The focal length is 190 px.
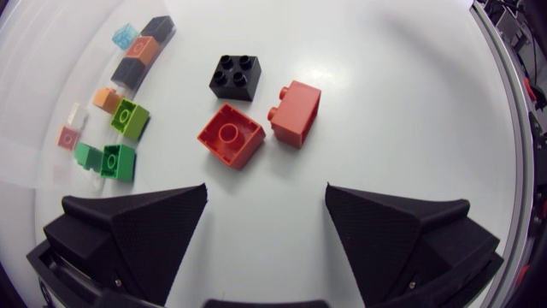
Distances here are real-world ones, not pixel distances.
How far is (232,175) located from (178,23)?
8.61 inches

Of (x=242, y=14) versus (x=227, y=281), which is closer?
(x=227, y=281)

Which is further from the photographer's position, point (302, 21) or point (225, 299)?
point (302, 21)

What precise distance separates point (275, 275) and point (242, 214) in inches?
1.97

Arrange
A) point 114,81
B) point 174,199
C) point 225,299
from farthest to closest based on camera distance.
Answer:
1. point 114,81
2. point 225,299
3. point 174,199

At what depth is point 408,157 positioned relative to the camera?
0.12m

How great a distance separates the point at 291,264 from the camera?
0.361ft

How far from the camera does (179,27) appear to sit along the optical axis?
0.20 meters

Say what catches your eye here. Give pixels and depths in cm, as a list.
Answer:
- red bricks (228, 135): 12.8 cm
- black brick (235, 76): 13.7 cm

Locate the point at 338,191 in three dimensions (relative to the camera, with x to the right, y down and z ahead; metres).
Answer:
(0.036, 0.026, 0.090)

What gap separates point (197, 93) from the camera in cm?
16.3

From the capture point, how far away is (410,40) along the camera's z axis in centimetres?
14.5

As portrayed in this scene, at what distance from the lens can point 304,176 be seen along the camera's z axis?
12.7 centimetres

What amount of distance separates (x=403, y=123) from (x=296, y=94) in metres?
0.09

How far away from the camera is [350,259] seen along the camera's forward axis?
73 millimetres

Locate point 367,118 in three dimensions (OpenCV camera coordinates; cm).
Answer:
(7.6, -1.6, 13.1)

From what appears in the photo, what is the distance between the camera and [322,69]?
0.15 m

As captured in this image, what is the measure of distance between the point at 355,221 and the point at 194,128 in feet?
0.44
